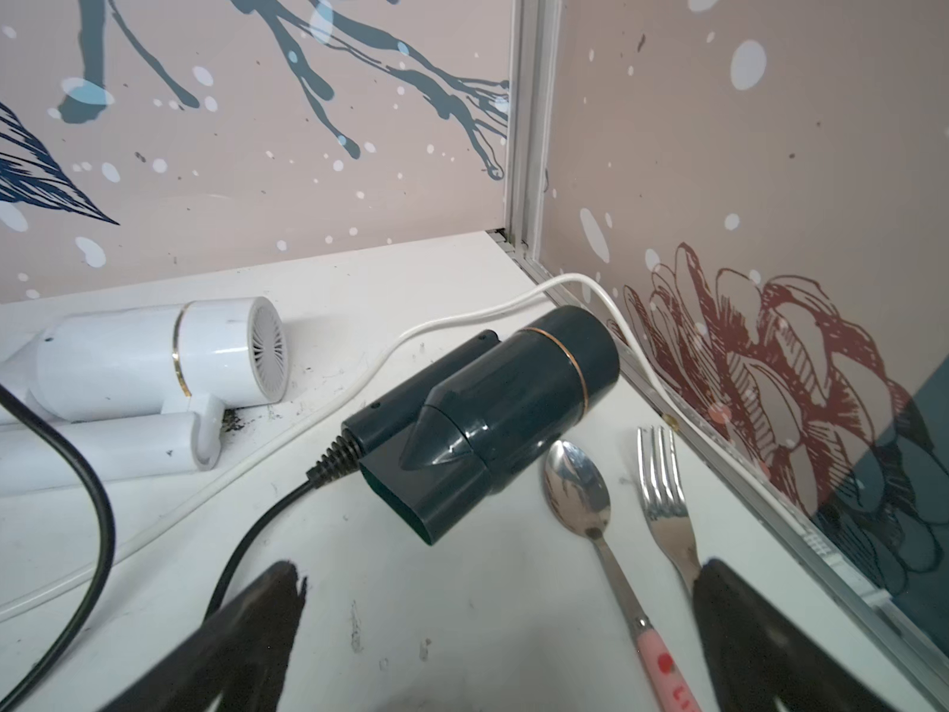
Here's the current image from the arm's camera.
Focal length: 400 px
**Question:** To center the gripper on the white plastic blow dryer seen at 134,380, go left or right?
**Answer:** Left, I think.

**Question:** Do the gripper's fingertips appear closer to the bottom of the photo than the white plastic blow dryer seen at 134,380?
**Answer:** Yes.

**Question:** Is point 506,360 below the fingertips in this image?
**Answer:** No.

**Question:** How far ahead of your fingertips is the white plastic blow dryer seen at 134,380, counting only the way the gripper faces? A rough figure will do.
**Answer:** Estimated 13 cm.

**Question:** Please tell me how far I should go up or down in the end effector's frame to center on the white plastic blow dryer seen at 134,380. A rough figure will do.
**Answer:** Go 3 cm down.

